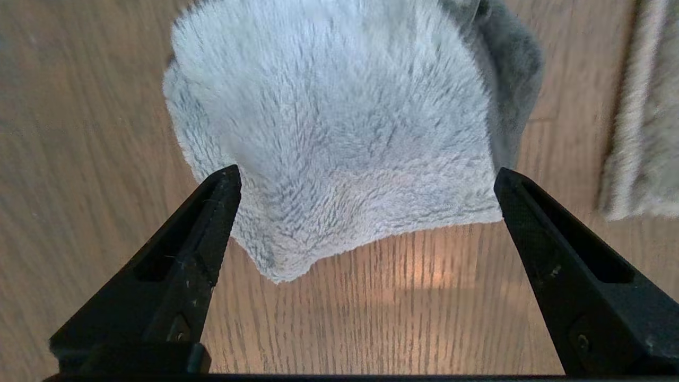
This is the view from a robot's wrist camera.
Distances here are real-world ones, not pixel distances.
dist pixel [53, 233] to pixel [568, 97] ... 26 cm
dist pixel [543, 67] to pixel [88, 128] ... 20 cm
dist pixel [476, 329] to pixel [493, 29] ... 16 cm
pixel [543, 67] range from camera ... 15 cm
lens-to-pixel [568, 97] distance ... 15 cm
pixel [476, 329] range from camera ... 20 cm
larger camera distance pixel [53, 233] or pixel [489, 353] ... pixel [489, 353]
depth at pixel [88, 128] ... 15 cm
